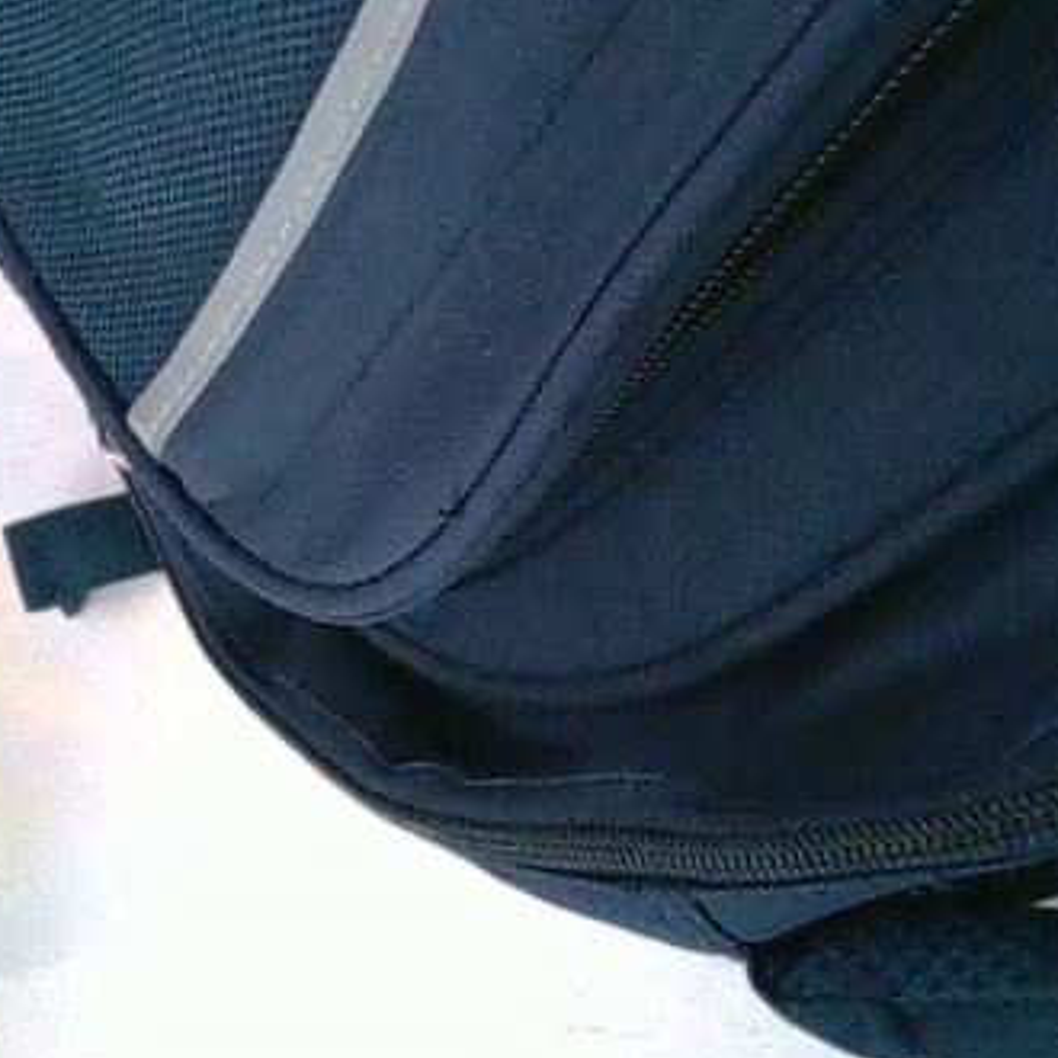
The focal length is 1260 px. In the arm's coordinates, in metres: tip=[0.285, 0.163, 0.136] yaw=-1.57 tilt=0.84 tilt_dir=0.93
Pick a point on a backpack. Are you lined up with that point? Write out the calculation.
Backpack: pixel (838, 267)
Where the gripper would land if it went straight down: (902, 759)
Error right in the picture ≈ -0.010 m
Error up in the picture ≈ 0.056 m
Picture right, in the arm's axes = (cos(yaw), sin(yaw)) = (cos(-1.57), sin(-1.57)) = (0.001, -1.000)
Picture up, in the arm's axes = (-sin(yaw), cos(yaw)) = (1.000, 0.001)
Move = error right · picture right + error up · picture up = -0.010 · (0.001, -1.000) + 0.056 · (1.000, 0.001) = (0.056, 0.010) m
Goal = tip + move = (0.285, 0.163) + (0.056, 0.010) = (0.341, 0.173) m
Length of the move = √(0.056² + 0.010²) = 0.057 m
Lined up (within 0.02 m)? 0.057 ≥ 0.02, so no
